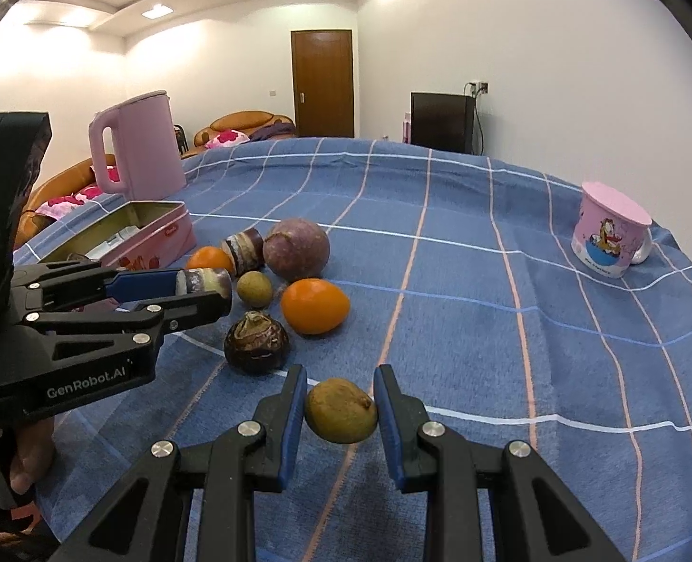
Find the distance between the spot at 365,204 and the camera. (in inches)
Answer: 14.3 inches
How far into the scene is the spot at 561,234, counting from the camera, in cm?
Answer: 31.0 centimeters
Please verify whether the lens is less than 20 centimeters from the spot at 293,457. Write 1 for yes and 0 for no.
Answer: 1
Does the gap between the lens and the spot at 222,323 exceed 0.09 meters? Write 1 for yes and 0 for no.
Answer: 1
